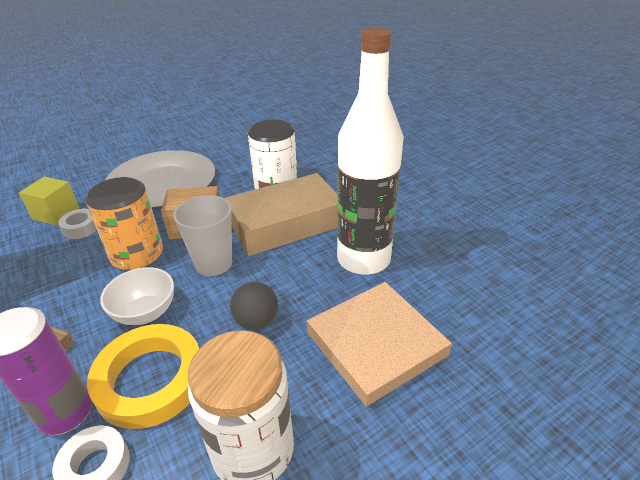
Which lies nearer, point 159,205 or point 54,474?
point 54,474

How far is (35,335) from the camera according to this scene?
0.39 meters

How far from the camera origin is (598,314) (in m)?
0.57

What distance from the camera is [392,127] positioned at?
0.52 m

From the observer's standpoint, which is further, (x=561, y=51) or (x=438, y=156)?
(x=561, y=51)

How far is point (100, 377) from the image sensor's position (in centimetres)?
48.4

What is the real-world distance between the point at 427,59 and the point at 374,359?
41.55 inches

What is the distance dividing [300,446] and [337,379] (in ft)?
0.27

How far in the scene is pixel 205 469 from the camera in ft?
1.42

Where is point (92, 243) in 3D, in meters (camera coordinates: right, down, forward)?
(-0.339, 0.005, 0.694)

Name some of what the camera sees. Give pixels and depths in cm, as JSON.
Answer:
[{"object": "cube", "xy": [49, 200], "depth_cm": 70.9}, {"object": "ball", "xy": [254, 305], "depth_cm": 52.4}]

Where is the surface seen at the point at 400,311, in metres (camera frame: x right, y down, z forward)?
(0.095, 0.084, 0.548)

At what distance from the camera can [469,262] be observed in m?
0.65

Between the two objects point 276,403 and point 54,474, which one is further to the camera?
point 54,474

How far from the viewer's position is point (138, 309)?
58.4 centimetres

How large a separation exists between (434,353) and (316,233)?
0.27m

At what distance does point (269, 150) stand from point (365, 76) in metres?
0.26

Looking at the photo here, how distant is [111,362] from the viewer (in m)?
0.50
